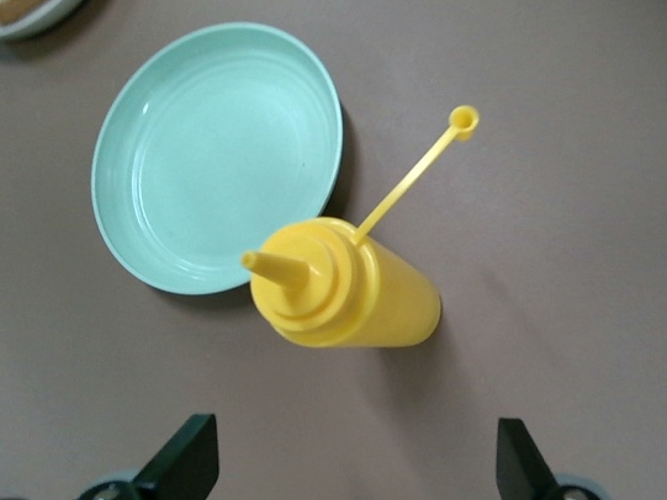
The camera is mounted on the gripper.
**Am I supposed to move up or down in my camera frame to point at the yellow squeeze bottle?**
up

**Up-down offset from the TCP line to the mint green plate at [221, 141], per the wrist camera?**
122mm up

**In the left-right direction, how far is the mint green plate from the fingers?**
115mm to the left

